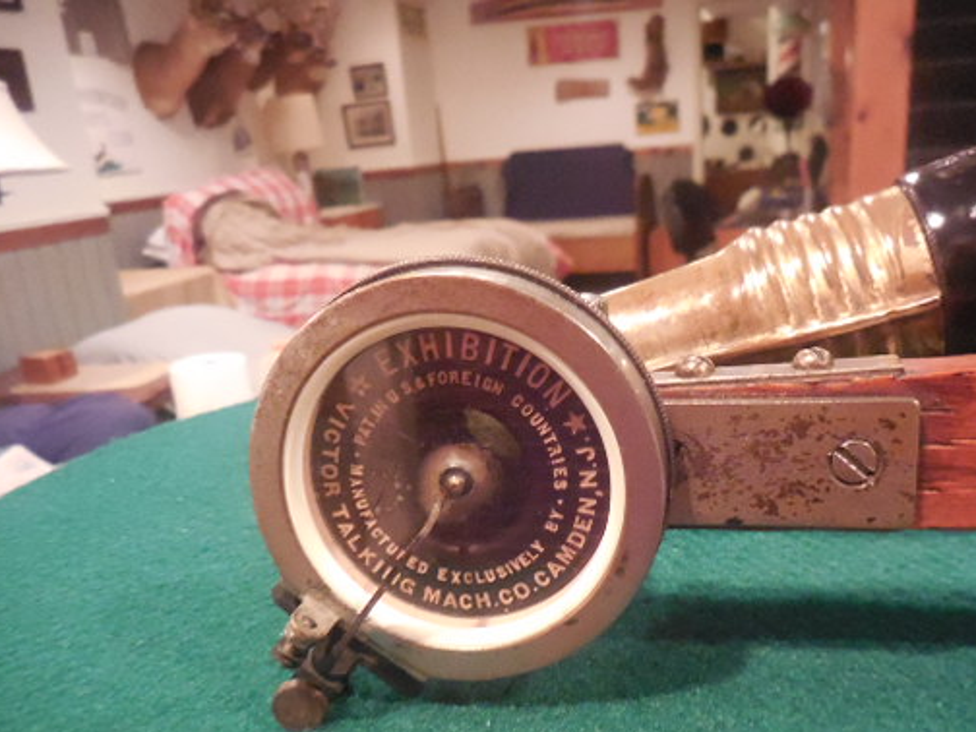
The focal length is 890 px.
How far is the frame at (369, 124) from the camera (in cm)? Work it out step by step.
Edges: (342, 123), (394, 123)
True size ~ 37.9 cm
Size in pixels = 394 - 342 = 52 px
Distance = focal length * true size / size in pixels = 890 * 37.9 / 52 = 648.7 cm
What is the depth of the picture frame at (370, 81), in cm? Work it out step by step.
Edges: (349, 81), (387, 81)
True size ~ 27.6 cm
Size in pixels = 387 - 349 = 38 px
Distance = focal length * true size / size in pixels = 890 * 27.6 / 38 = 646.4 cm
